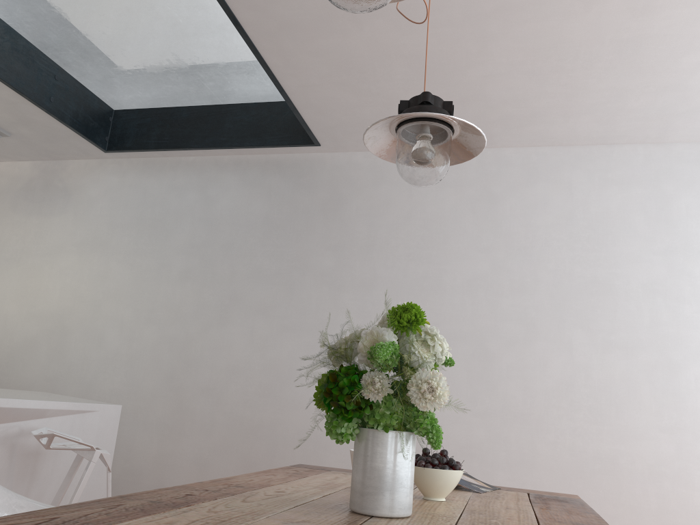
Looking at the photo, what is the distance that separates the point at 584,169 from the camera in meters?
3.39

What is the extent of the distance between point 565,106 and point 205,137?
219 centimetres

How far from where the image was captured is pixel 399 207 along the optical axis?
3.60 metres

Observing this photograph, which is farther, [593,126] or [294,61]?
[593,126]

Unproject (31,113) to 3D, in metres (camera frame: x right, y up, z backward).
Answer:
(-1.90, 0.89, -3.62)

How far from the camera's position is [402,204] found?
11.8 ft

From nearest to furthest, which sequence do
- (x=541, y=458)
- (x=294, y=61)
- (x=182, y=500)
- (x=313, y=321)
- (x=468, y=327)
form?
(x=182, y=500)
(x=294, y=61)
(x=541, y=458)
(x=468, y=327)
(x=313, y=321)

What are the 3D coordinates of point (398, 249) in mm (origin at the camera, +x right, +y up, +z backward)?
(281, 74, -3539)

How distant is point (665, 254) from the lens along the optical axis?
125 inches

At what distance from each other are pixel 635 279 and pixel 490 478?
4.21ft

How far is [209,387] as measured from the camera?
11.8 feet

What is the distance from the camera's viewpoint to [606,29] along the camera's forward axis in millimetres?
2436

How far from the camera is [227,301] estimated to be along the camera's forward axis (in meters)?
3.72

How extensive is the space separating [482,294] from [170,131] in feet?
7.44

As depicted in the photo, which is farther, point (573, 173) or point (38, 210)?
point (38, 210)

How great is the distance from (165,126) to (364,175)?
54.7 inches

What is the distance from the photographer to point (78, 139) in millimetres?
3950

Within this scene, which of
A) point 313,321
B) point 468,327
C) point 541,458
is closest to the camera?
point 541,458

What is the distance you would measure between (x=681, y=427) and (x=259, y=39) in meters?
2.72

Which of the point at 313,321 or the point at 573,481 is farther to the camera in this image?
the point at 313,321

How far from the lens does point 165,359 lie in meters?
3.73

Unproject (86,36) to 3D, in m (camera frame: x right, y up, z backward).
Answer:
(-1.44, 1.24, -3.32)

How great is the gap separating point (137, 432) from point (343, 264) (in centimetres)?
160
